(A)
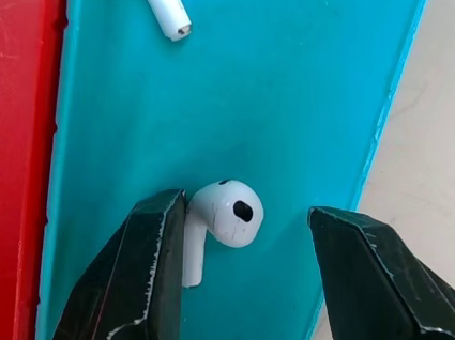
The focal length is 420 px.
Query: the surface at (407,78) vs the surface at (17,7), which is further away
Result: surface at (407,78)
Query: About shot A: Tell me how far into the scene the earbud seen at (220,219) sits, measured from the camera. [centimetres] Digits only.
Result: 9.6
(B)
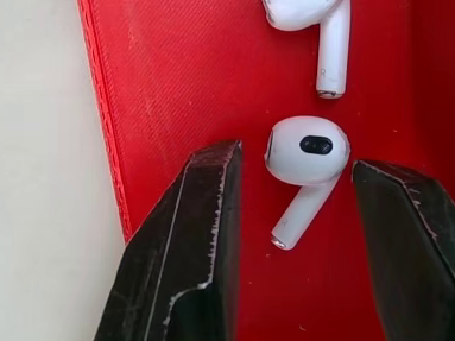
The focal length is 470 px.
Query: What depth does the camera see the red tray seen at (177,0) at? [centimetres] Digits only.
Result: 9.8
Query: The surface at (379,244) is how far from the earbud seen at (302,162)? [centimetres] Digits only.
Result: 2.4
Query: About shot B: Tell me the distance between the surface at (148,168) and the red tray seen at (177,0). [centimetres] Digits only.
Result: 3.7
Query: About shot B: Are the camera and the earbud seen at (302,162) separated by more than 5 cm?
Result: Yes
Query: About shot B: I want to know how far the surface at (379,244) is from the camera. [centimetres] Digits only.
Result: 8.3
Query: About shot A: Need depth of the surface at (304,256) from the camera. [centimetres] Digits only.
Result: 10.9
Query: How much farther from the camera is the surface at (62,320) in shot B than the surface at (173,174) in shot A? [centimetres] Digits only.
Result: 2.2
